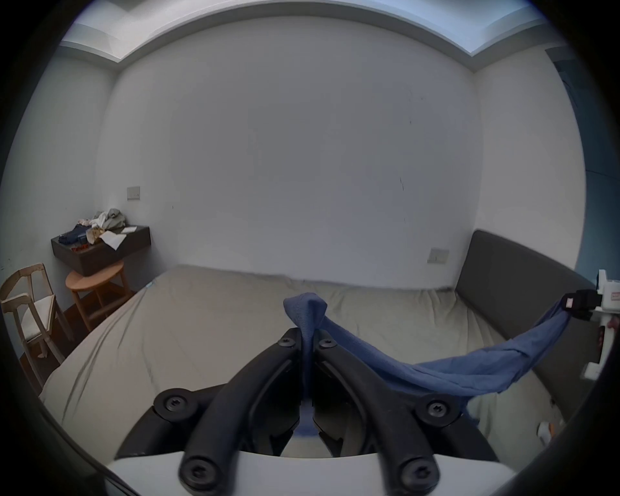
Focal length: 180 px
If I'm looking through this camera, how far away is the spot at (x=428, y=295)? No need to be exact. 102 centimetres
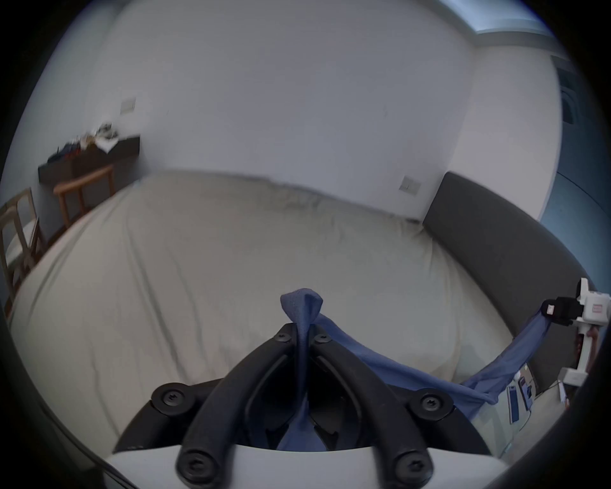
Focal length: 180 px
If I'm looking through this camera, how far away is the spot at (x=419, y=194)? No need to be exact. 117 centimetres
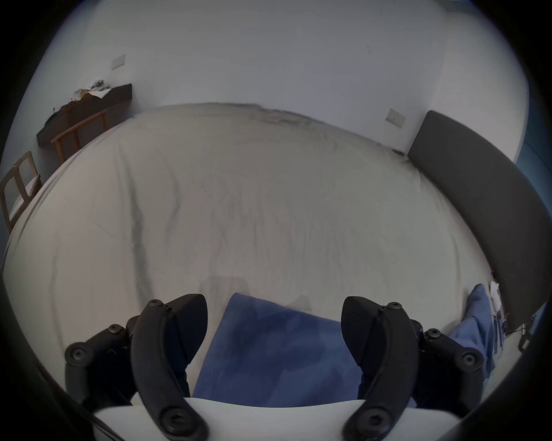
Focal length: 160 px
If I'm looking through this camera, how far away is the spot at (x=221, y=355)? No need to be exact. 10 centimetres
